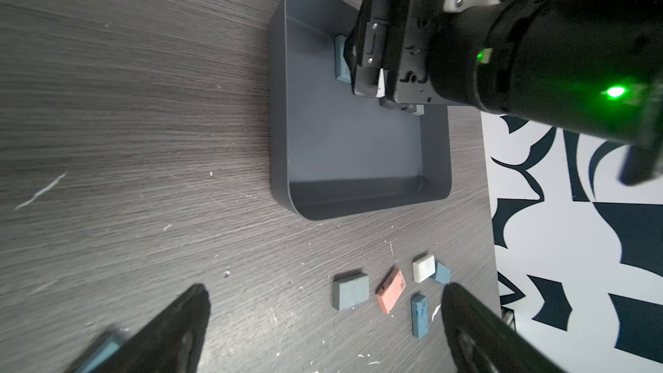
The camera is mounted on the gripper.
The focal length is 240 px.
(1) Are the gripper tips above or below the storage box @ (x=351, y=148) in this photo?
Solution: below
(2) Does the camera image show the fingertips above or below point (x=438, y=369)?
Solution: above
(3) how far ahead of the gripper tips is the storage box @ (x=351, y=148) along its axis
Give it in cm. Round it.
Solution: 19 centimeters
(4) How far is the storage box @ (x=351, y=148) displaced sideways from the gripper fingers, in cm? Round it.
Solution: right 4 centimeters
